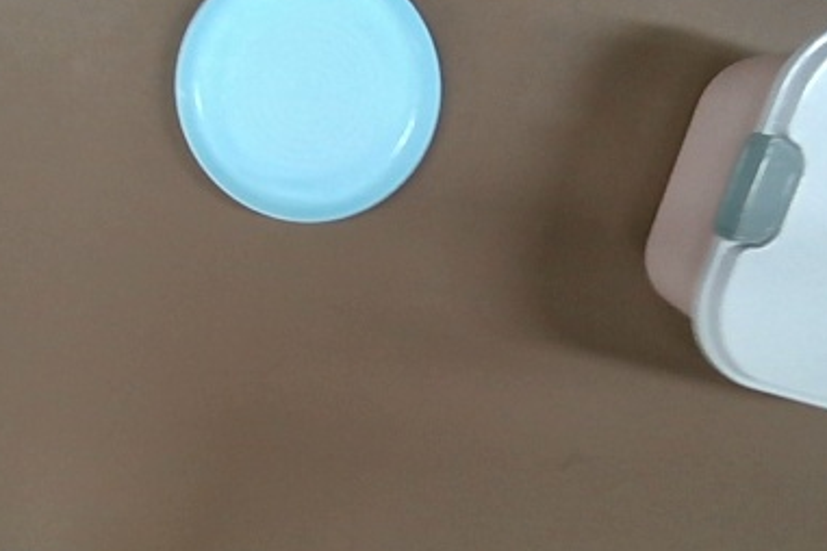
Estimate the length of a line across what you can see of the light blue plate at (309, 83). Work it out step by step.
True size: about 18.6 cm
Opposite edges: (176, 87), (439, 87)
Size in pixels = 439 - 176 = 263 px
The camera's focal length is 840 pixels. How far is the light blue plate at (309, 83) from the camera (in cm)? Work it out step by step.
Distance = focal length * true size / size in pixels = 840 * 18.6 / 263 = 59.4 cm
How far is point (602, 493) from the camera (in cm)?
72.0
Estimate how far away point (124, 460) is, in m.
0.668
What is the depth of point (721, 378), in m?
0.704
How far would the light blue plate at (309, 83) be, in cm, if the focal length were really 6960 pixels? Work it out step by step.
Distance = focal length * true size / size in pixels = 6960 * 18.6 / 263 = 492.2 cm
